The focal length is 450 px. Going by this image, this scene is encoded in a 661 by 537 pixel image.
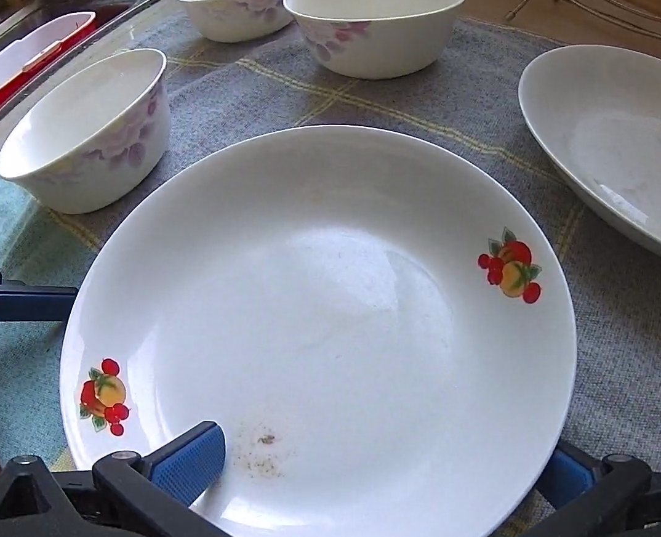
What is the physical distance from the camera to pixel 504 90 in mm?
253

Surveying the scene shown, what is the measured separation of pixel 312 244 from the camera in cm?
19.2

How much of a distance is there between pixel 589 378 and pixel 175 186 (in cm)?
18.6

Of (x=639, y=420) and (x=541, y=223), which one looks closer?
(x=639, y=420)

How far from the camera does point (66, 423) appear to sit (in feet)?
0.43

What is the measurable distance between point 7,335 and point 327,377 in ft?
0.58

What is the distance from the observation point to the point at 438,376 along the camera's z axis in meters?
0.15

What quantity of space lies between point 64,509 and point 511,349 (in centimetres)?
13.7

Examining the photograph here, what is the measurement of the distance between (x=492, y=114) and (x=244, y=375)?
0.19 meters

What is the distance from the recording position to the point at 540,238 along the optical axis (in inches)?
5.86

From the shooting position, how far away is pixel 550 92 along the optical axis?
0.721ft

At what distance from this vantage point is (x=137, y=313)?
174 mm

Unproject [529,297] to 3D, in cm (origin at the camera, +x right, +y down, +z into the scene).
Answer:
(6.8, 0.9, 14.8)

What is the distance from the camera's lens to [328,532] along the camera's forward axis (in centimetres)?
12.2

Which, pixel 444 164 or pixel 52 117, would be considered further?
pixel 52 117

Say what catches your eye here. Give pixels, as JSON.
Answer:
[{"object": "red tub", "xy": [21, 66]}]

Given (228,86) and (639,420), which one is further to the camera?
(228,86)

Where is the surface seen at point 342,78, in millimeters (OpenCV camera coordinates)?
(6, -124, 280)
